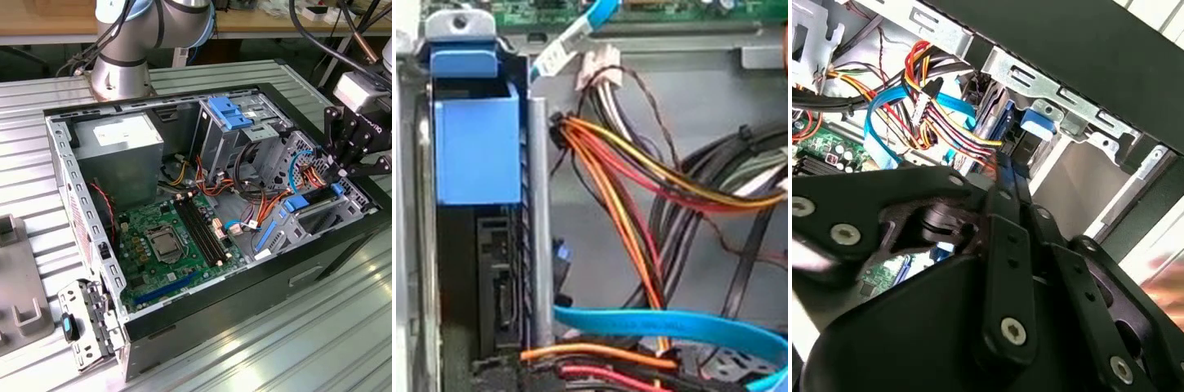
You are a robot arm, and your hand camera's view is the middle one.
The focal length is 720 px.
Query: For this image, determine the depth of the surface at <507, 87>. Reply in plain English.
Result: It's roughly 181 mm from the lens.
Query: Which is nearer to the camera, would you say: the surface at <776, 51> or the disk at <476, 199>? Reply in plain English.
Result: The disk at <476, 199> sits closer.
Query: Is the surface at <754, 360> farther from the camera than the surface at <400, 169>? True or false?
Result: True
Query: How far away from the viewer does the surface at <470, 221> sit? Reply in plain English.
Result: About 183 mm from the camera.
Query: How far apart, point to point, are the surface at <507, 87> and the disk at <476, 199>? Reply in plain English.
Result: I get 30 mm.
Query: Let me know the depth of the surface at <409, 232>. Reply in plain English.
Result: Maybe 183 mm.
